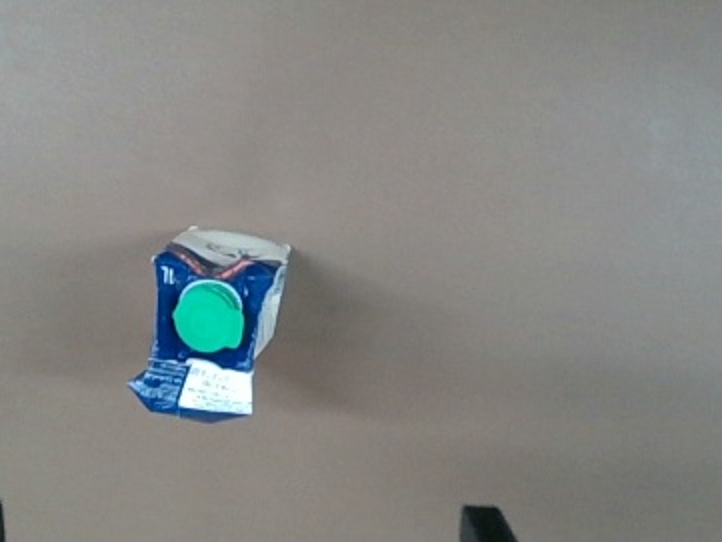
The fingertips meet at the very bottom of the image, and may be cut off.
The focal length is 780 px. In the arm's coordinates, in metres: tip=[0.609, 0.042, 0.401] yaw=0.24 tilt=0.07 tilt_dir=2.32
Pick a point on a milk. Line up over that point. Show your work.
Milk: pixel (211, 329)
Going straight down, the gripper lands at: (290, 294)
Error right in the picture ≈ -0.032 m
Error up in the picture ≈ 0.009 m, ignoring height (the point only appears below the landing spot because of the viewpoint)
Picture right, in the arm's axes = (cos(yaw), sin(yaw)) = (cos(0.24), sin(0.24)) = (0.971, 0.238)
Picture up, in the arm's axes = (-sin(yaw), cos(yaw)) = (-0.238, 0.971)
Move = error right × picture right + error up × picture up = -0.032 × (0.971, 0.238) + 0.009 × (-0.238, 0.971) = (-0.033, 0.001) m
Target = tip + move = (0.609, 0.042) + (-0.033, 0.001) = (0.576, 0.043) m
Distance to move = √((-0.033)² + 0.001²) = 0.033 m
Lined up before moving (within 0.02 m)? 0.033 ≥ 0.02, so no
